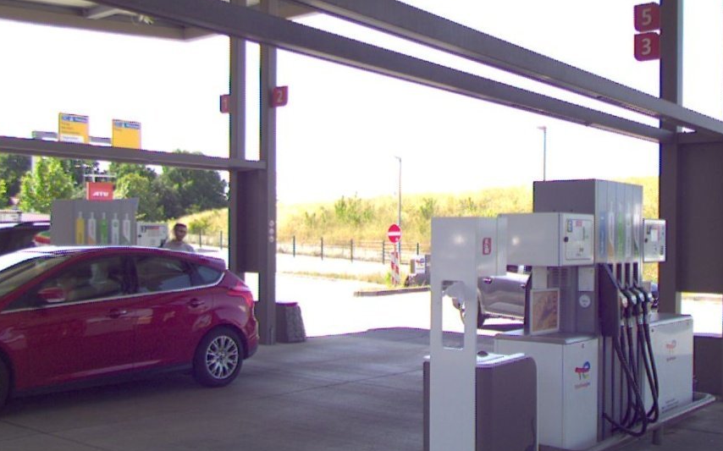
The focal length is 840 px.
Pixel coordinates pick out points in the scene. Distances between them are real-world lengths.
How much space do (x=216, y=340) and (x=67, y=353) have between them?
1993mm

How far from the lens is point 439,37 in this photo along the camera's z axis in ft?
14.2

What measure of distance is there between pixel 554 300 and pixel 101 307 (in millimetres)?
4275

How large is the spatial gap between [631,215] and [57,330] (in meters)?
5.04

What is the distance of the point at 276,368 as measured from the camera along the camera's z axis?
34.1 ft

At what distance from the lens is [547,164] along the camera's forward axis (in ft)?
88.4

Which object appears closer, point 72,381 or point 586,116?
point 586,116

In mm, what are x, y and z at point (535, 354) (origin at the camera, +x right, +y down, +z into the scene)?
(1226, 870, 5825)

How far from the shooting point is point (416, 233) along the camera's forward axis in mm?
58508

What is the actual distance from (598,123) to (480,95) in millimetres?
1903

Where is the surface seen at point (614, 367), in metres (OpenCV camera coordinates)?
(1.92, 1.04, 6.24)

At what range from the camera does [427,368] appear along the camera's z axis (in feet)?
34.3

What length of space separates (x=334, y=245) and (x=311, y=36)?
2034 inches

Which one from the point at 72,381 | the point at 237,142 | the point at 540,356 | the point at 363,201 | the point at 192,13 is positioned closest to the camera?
the point at 192,13

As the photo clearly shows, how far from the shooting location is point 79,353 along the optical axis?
7785mm

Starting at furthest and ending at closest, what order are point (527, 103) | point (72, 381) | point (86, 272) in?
1. point (86, 272)
2. point (72, 381)
3. point (527, 103)

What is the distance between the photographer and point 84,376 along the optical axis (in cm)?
787

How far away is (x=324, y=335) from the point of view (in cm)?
1431

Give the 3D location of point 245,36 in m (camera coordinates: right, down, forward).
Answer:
(-0.58, -0.92, 4.33)

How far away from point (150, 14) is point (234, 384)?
19.0ft

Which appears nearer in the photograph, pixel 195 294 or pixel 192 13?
pixel 192 13

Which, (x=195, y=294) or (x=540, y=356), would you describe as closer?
(x=540, y=356)

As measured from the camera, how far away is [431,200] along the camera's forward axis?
62424 mm
